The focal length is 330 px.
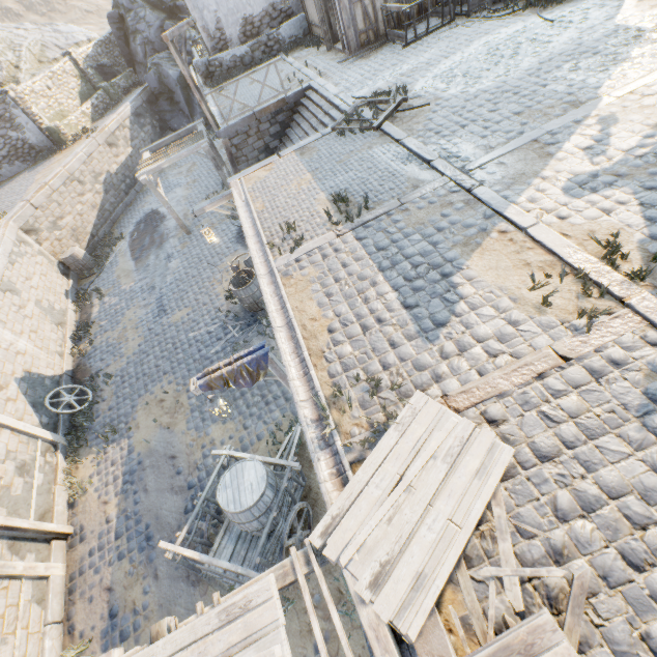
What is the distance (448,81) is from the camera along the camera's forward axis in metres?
9.11

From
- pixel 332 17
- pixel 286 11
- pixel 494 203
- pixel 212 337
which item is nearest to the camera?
pixel 494 203

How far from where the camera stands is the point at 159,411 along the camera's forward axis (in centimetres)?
978

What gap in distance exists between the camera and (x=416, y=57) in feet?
35.6

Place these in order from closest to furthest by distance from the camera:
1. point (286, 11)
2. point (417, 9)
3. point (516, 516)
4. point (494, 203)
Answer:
1. point (516, 516)
2. point (494, 203)
3. point (417, 9)
4. point (286, 11)

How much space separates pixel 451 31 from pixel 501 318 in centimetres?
1218

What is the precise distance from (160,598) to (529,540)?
7433 mm

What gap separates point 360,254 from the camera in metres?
6.10

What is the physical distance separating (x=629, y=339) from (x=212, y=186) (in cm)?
1891

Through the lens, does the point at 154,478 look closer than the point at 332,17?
Yes

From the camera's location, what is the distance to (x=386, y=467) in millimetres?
3684

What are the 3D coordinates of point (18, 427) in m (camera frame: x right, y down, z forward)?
(-8.31, 2.65, 8.88)

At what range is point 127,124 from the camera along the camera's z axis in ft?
68.6

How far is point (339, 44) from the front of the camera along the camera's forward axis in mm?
14027

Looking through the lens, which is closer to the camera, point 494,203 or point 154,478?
point 494,203

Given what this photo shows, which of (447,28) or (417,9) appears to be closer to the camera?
(447,28)

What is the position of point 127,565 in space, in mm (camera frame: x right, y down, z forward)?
(-4488, 5301, 7437)

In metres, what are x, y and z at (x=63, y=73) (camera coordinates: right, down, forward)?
(-16.61, -16.02, 20.75)

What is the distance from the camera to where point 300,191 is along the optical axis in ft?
26.9

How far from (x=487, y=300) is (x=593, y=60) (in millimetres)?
7290

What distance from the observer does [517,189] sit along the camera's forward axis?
5.82m

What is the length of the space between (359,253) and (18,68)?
32.9 metres

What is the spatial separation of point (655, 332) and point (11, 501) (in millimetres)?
12497
